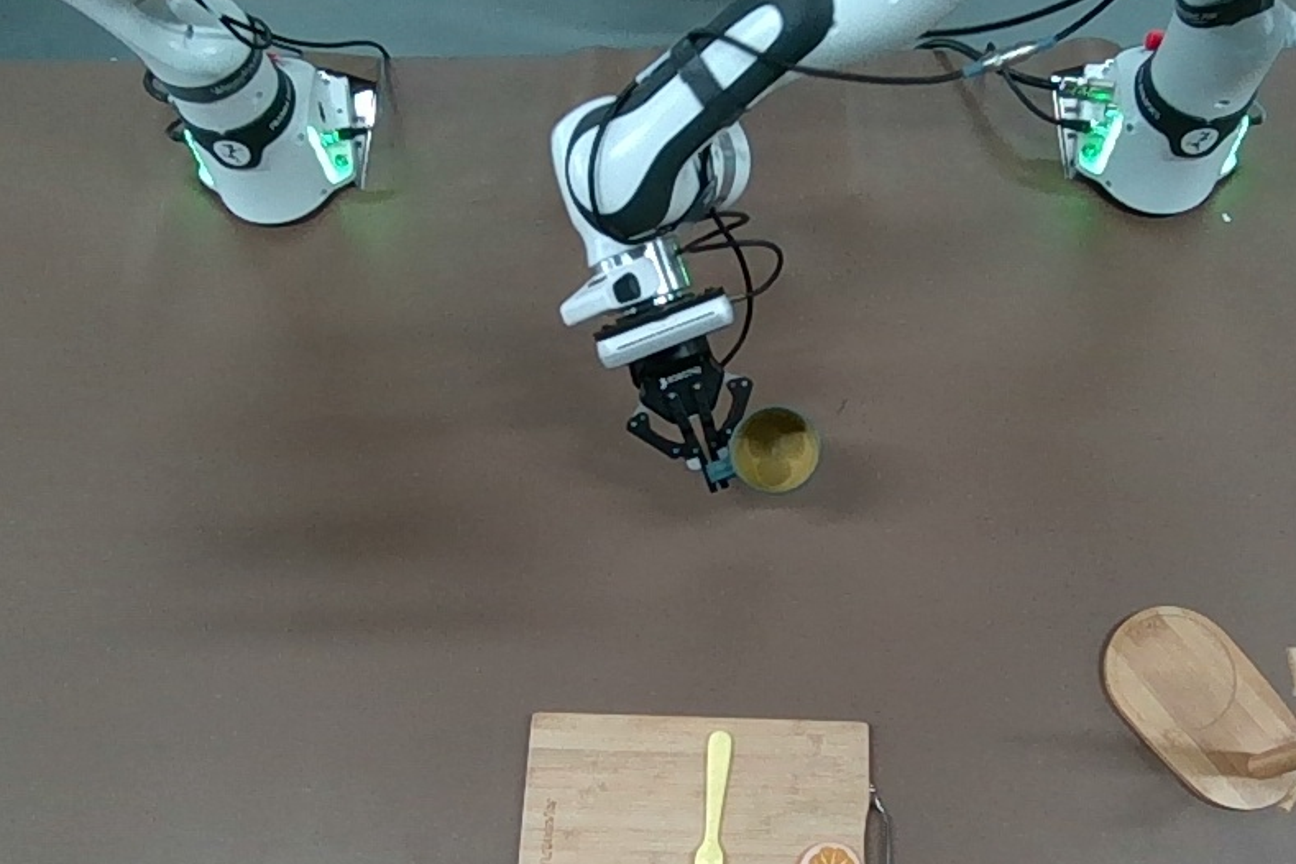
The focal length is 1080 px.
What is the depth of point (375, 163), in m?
1.33
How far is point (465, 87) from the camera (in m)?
1.36
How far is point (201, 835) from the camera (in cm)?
104.4
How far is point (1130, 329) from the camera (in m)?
1.22
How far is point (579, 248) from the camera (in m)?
1.27
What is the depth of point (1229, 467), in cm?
116.4
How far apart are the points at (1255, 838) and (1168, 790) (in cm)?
8.9
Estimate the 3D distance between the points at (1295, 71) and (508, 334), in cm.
102.7
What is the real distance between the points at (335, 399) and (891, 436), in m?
0.62
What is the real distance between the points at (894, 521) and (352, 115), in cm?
83.8
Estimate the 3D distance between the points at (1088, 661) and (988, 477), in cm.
22.0
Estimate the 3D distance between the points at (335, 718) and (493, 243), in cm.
57.9
